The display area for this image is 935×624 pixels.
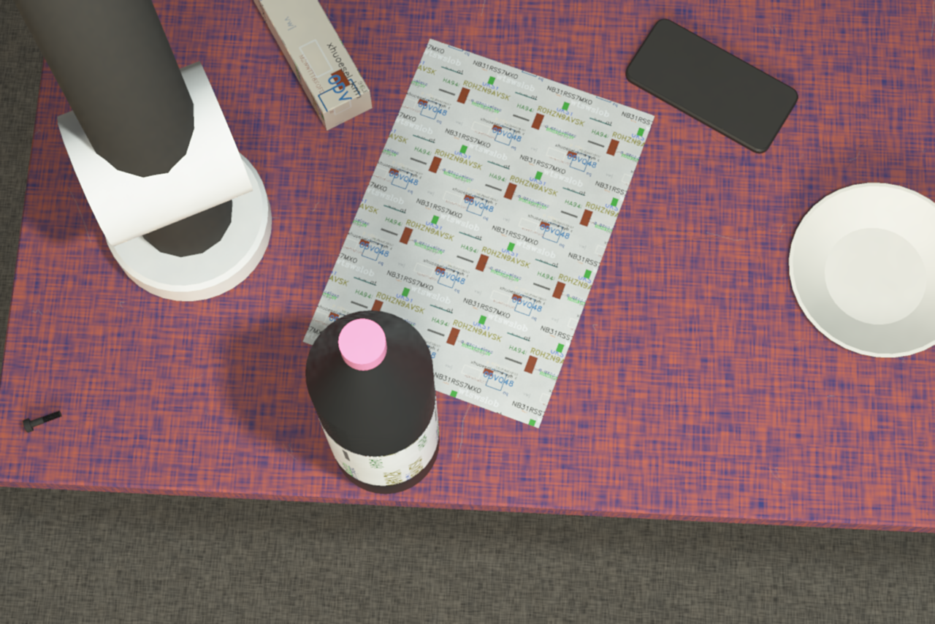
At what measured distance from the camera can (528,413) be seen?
4.405ft

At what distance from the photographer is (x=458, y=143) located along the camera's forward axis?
141.0cm

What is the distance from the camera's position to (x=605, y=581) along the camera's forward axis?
6.724 ft

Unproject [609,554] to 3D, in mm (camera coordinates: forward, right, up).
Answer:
(2059, 180, -307)

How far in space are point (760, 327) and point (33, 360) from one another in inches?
24.00

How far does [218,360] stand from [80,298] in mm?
131

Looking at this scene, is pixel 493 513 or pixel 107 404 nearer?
pixel 107 404

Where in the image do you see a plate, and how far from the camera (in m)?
(868, 269), 1.373 m

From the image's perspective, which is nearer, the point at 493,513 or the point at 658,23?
the point at 658,23

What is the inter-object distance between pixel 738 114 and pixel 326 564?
0.912m

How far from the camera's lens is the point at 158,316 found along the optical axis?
1.367 metres

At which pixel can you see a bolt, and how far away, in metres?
[39, 421], 1.333 metres

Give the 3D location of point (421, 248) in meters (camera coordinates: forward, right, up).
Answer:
(1.383, -0.040, 0.054)

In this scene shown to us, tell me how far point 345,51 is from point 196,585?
90.0cm

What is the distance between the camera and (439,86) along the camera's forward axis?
56.11 inches

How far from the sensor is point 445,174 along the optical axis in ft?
4.600

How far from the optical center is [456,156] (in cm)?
140.7

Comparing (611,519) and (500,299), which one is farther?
(611,519)

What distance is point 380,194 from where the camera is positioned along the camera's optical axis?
1.397 metres
